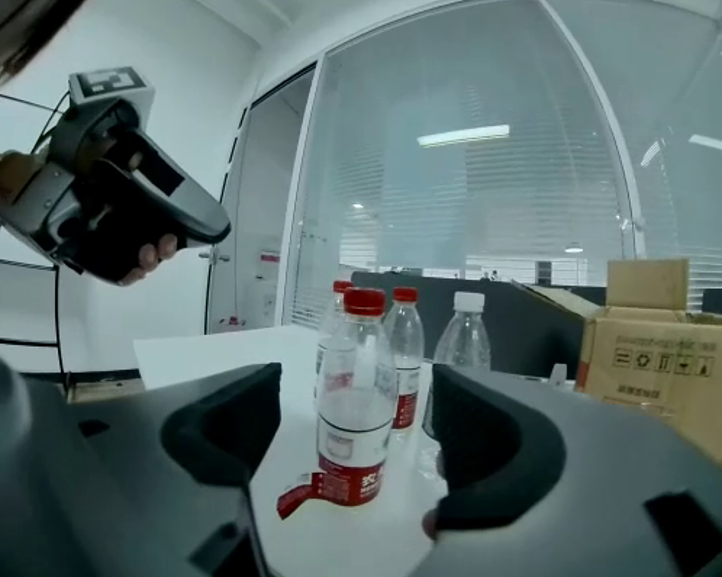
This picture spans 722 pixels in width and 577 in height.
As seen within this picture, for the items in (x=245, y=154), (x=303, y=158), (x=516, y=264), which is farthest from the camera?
(x=245, y=154)

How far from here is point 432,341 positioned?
611mm

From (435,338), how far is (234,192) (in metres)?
2.10

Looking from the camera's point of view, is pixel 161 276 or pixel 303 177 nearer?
pixel 303 177

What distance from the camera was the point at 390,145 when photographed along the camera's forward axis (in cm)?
74.5

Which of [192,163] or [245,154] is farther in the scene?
[245,154]

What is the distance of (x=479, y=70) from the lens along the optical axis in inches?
20.77

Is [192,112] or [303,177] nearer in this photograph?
[303,177]

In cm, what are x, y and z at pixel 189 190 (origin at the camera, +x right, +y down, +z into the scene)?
(-12.2, -6.6, 11.9)

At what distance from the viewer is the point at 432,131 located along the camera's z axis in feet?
2.15

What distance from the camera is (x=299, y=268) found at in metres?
0.98

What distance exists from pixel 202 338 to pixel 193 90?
2.06 m

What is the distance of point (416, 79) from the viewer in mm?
658

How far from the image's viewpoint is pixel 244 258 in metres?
1.95

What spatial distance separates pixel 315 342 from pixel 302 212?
1.998ft

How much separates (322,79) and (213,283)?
5.797ft

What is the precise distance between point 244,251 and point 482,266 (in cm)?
202.1

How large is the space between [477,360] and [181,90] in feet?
7.92

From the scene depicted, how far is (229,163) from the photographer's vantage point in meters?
1.52

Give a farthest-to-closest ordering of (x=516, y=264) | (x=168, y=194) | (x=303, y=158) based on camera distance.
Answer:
(x=303, y=158) → (x=516, y=264) → (x=168, y=194)

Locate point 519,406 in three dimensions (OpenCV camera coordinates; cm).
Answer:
(4.3, 3.3, 5.0)

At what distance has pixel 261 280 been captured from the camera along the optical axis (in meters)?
2.05

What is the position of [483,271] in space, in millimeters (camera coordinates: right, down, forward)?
(372, -43, 617)
